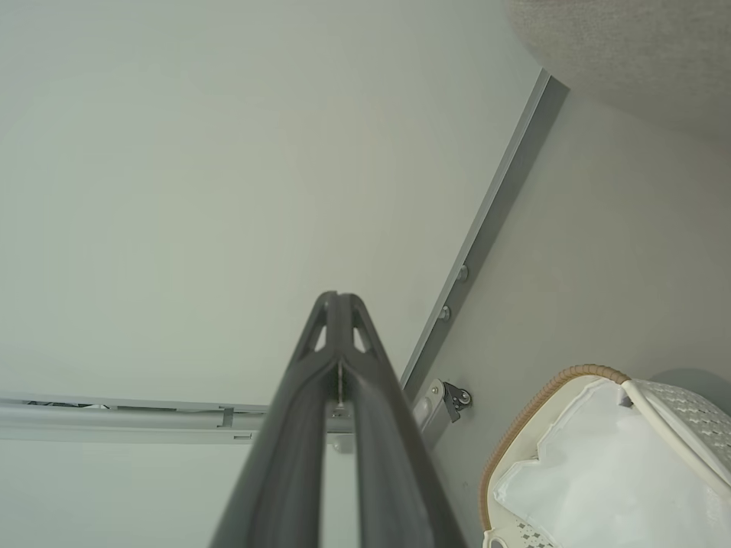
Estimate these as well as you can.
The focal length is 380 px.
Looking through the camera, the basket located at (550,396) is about 43.9 centimetres away.
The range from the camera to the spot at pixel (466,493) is 76.3 centimetres.
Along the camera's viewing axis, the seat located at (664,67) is 21.3 centimetres out.
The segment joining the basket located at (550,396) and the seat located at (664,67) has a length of 34.0 centimetres.
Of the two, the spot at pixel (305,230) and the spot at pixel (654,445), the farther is the spot at pixel (305,230).
